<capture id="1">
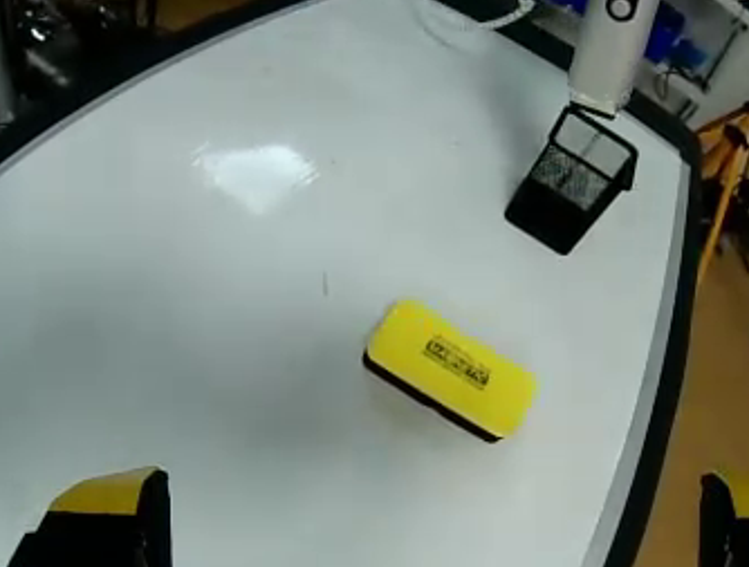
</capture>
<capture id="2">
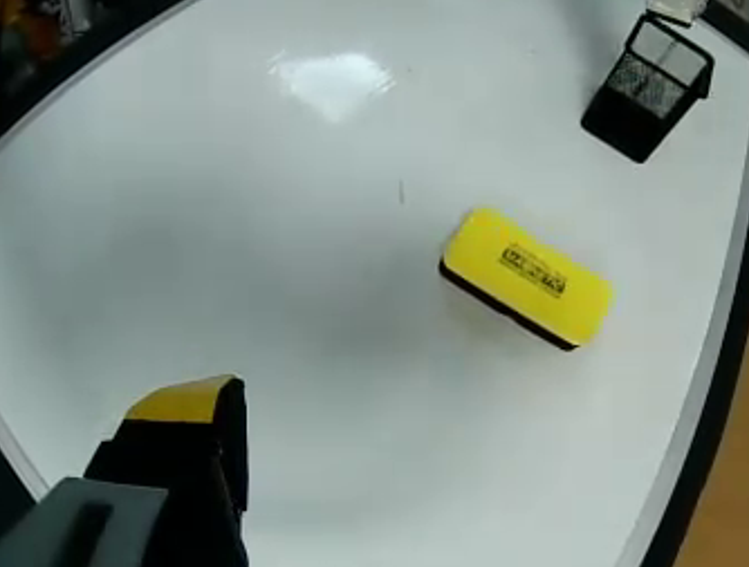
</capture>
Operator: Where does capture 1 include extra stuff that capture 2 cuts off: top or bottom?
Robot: top
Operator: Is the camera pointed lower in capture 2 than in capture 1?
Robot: yes
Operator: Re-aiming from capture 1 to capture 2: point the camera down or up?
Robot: down
